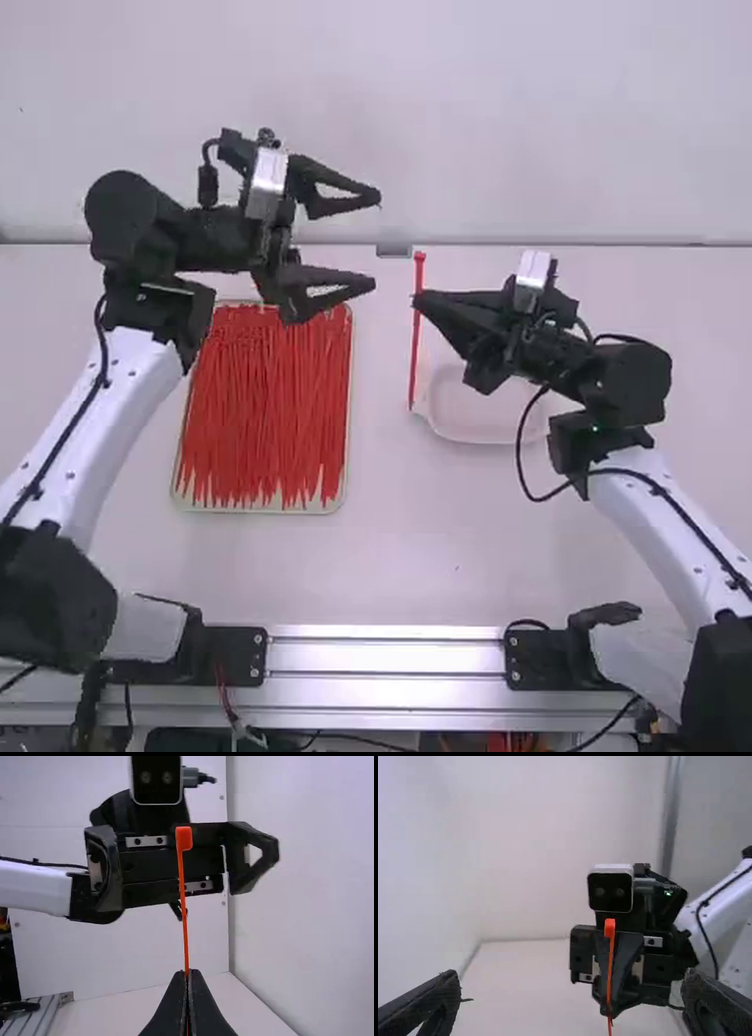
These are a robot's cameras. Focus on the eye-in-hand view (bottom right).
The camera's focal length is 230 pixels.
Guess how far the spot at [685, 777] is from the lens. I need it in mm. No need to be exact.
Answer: approximately 776mm
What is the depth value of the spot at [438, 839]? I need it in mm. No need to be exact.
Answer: approximately 770mm
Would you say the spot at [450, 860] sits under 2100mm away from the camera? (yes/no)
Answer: yes
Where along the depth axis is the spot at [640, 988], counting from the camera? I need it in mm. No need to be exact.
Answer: approximately 214mm
